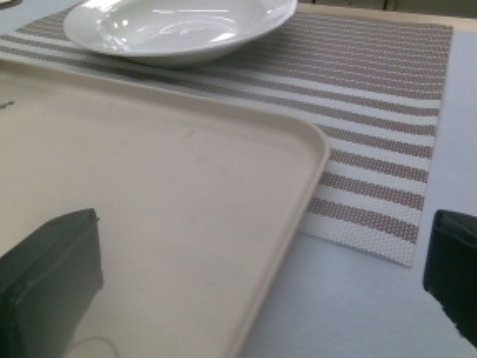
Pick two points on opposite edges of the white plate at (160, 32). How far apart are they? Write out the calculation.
Actual size ≈ 16.5 cm
Edges: (67, 33), (265, 33)
Size in pixels = 265 - 67 = 198 px
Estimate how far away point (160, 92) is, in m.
0.26
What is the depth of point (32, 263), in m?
0.07
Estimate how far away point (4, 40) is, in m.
0.39
